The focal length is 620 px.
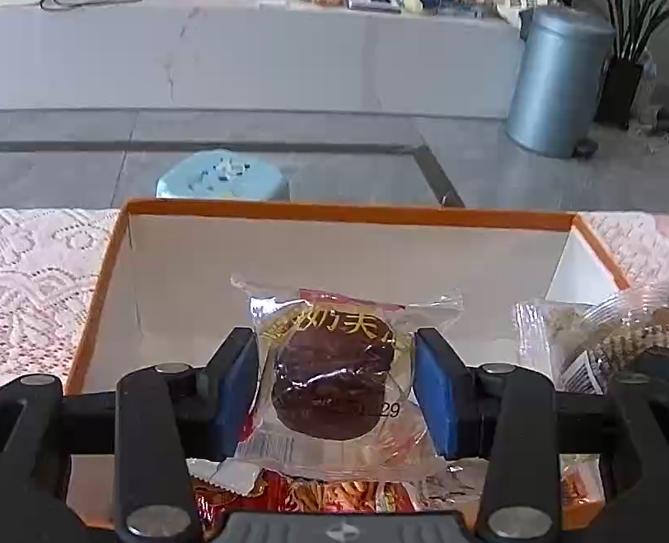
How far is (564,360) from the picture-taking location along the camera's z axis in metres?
0.169

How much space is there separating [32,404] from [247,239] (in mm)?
280

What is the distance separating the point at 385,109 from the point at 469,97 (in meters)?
0.250

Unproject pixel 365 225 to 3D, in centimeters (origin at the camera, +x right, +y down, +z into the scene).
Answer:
(1.9, -2.7, 36.7)

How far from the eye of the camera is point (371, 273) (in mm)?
390

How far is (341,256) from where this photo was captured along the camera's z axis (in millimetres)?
379

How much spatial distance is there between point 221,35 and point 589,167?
1071mm

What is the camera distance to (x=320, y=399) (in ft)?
0.460

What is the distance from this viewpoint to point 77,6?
1387 mm

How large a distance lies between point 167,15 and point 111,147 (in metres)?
0.376

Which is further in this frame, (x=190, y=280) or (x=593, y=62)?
(x=593, y=62)

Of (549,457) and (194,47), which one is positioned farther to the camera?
(194,47)

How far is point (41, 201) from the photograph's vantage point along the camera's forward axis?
4.050ft

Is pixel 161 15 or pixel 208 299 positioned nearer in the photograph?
pixel 208 299

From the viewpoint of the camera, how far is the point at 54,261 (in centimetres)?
46.0

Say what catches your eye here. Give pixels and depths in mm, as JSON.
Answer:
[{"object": "light blue stool", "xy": [224, 175], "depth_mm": 1096}, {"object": "dark round cake", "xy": [335, 377], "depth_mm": 141}, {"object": "orange-rimmed white box", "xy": [339, 216], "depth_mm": 362}, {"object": "grey bin", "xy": [558, 81], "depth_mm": 1501}]

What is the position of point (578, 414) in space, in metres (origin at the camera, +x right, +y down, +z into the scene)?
(0.039, 0.024, 0.092)

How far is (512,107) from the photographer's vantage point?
167.9cm
